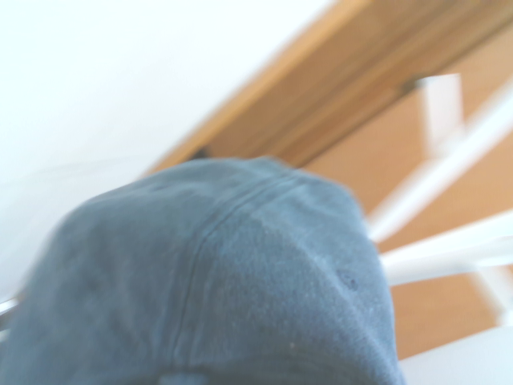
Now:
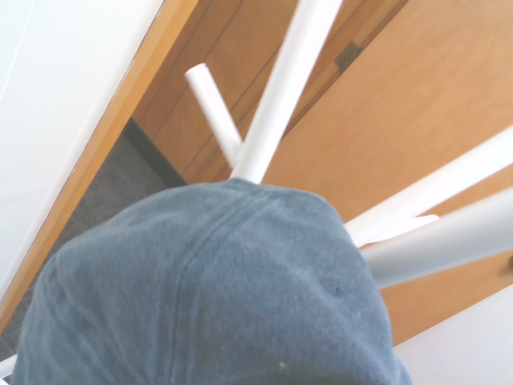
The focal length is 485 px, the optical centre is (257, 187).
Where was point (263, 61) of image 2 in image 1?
[328, 69]
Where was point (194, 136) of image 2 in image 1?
[243, 129]
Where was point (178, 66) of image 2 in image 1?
hidden
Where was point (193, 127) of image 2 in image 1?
[244, 119]
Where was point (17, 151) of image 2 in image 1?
[163, 110]
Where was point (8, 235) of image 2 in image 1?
[113, 185]
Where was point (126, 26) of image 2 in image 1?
[286, 18]
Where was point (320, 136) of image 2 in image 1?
[371, 150]
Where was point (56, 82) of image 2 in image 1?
[219, 56]
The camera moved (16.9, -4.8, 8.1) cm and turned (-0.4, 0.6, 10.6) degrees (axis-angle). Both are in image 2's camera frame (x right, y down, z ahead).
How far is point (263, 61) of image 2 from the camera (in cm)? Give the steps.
Match in image 1: (328, 69)
Lens distortion: small
Corrected for the turn = (328, 69) rotated by (0.4, -0.6, -10.6) degrees = (300, 55)
Shift in x = 300 - 263 = 37 px
Pixels from centre = 300 - 257 = 43 px
Depth = (focal length * move right - pixels from centre * move ahead) / shift = (485 * 16.9 - 43 * 8.1) / 37 = (8196.5 - 348.3) / 37 = 7848.2 / 37 = 212.1 cm
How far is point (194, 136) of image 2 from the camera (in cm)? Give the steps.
Match in image 1: (243, 129)
Lens distortion: small
Corrected for the turn = (243, 129) rotated by (0.4, -0.6, -10.6) degrees = (227, 130)
Shift in x = 227 - 194 = 33 px
Pixels from centre = 227 - 257 = -30 px
Depth = (focal length * move right - pixels from centre * move ahead) / shift = (485 * 16.9 - (-30) * 8.1) / 33 = (8196.5 - (-243)) / 33 = 8439.5 / 33 = 255.7 cm
